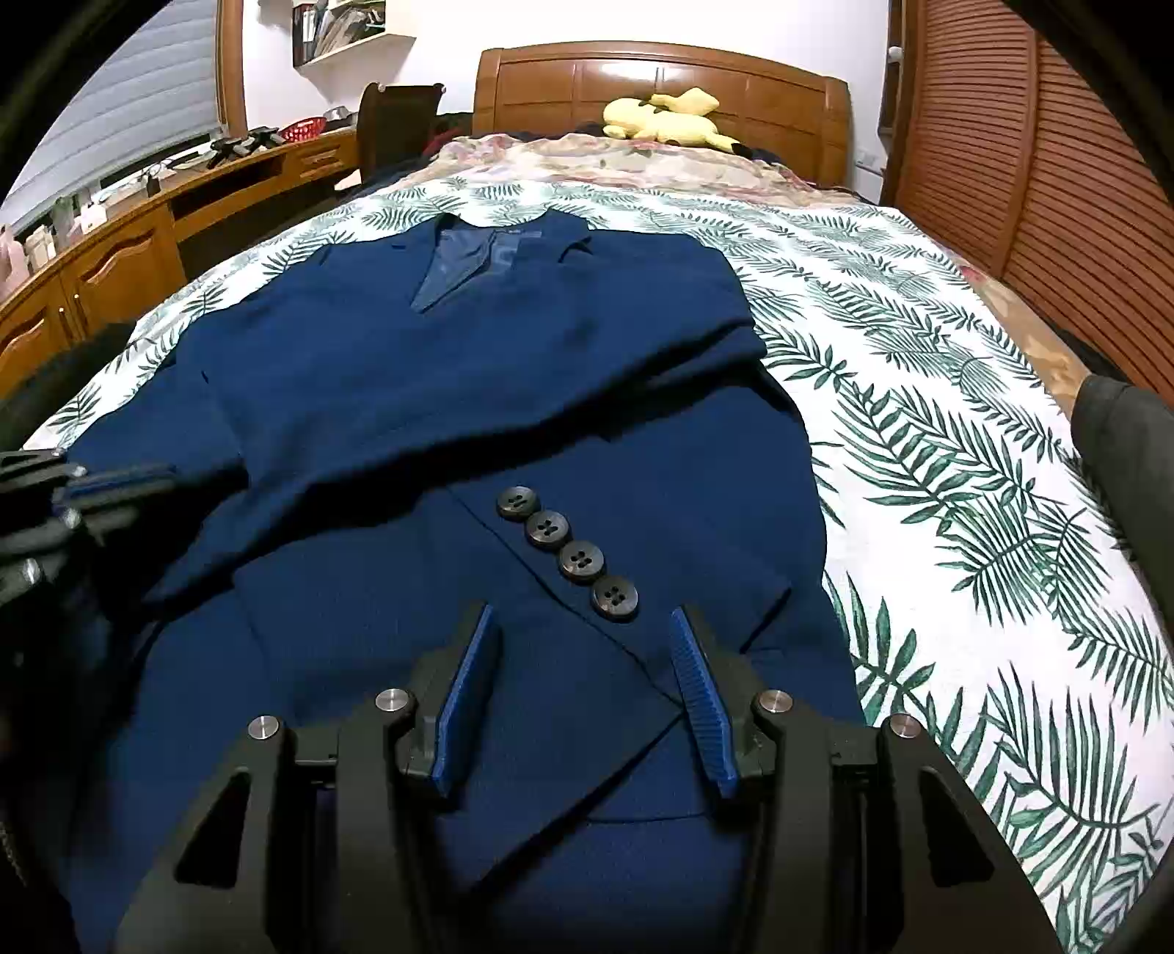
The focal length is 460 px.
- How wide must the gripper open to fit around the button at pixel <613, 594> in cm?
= 1.1
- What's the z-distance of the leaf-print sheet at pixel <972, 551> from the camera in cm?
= 12.9
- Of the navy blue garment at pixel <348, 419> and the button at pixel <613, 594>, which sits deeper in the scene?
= navy blue garment
